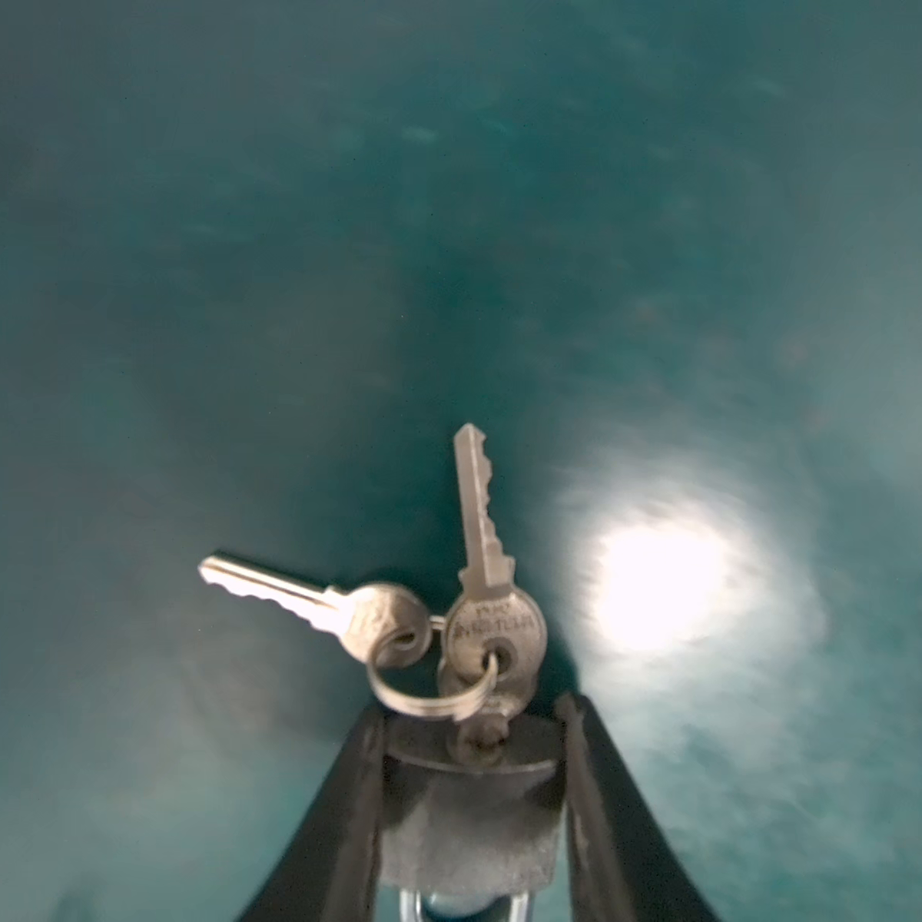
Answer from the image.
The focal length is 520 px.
**If fog creeps into the image from the bottom edge, which of the key located at (370, 612) or the grey padlock located at (472, 820) is swallowed first?**
the grey padlock

**If the photo is trimmed a little at a time from the bottom, which of the grey padlock located at (472, 820) or the key located at (370, 612) gets cut off first?**
the grey padlock

